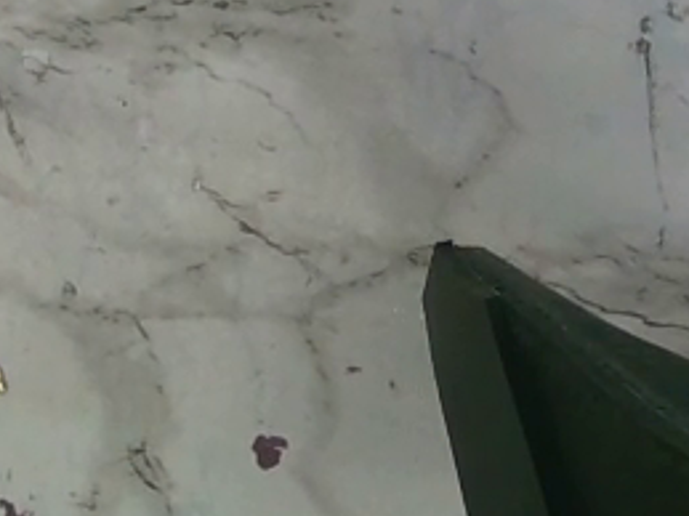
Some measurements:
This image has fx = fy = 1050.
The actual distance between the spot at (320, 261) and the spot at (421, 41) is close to fifty-three millimetres.
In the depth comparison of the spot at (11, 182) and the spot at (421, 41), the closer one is the spot at (421, 41).
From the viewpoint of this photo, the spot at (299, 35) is two hundred seventeen millimetres away.
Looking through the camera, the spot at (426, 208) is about two hundred twenty millimetres away.
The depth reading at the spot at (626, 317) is two hundred fifteen millimetres.
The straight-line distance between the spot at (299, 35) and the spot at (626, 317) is eighty-six millimetres.
